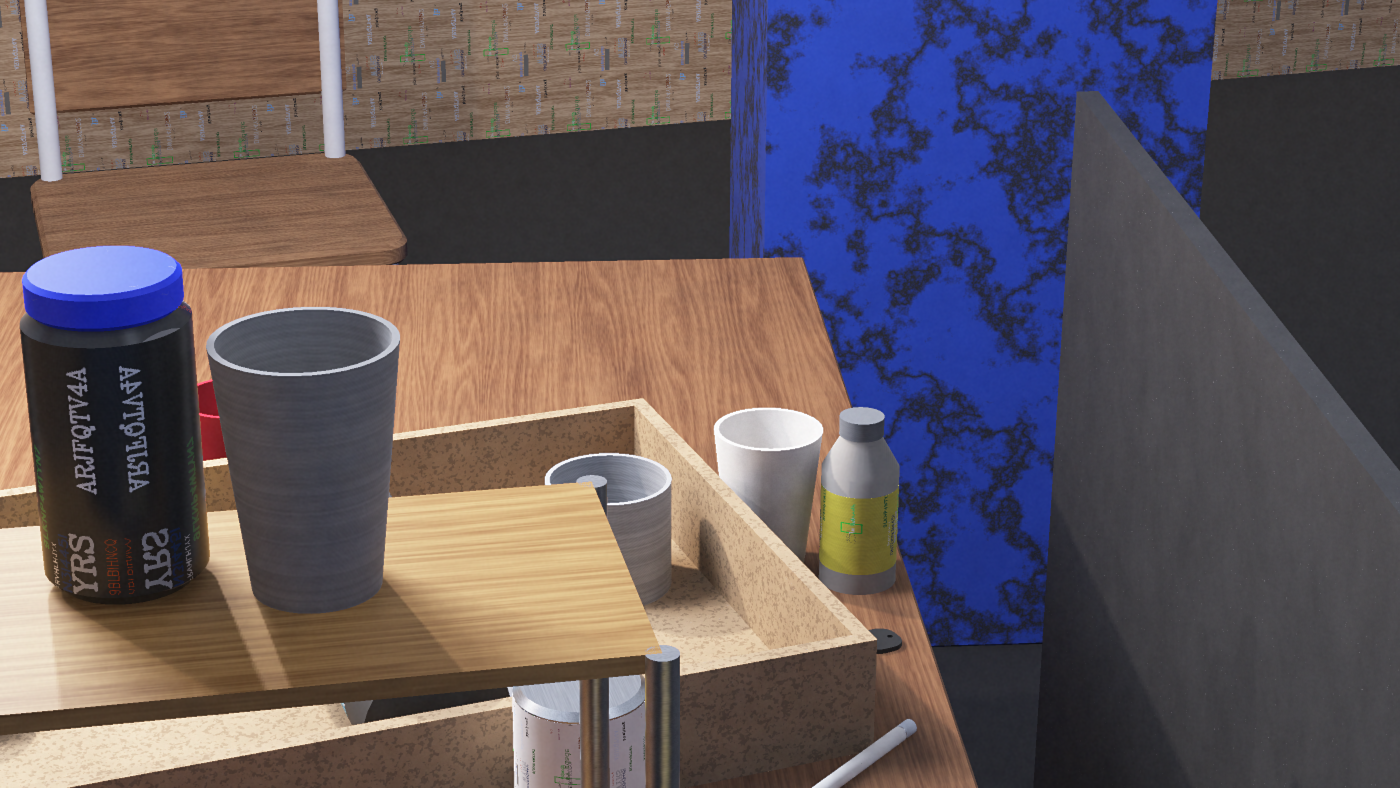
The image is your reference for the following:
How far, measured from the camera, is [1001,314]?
119.70 inches

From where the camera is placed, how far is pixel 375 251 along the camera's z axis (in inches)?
125.79

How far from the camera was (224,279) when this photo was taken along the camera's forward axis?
7.615ft

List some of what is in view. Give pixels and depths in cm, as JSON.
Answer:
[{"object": "jar", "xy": [114, 423], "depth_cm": 99.7}]

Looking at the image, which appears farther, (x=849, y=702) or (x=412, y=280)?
(x=412, y=280)

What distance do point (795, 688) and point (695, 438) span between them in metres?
0.499

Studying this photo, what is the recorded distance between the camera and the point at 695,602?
1728mm

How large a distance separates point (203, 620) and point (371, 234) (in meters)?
2.248

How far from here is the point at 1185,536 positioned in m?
2.004

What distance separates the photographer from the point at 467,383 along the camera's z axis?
2094mm

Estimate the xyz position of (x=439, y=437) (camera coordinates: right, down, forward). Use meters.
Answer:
(-0.182, 0.030, 1.809)

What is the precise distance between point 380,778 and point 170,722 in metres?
0.203

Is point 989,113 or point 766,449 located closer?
point 766,449

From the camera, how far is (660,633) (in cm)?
168.6

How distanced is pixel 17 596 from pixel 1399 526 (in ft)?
2.732

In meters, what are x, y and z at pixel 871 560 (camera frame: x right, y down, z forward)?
(0.115, 0.112, 1.737)

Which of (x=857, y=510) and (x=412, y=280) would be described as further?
(x=412, y=280)

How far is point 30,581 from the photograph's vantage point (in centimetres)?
105.2
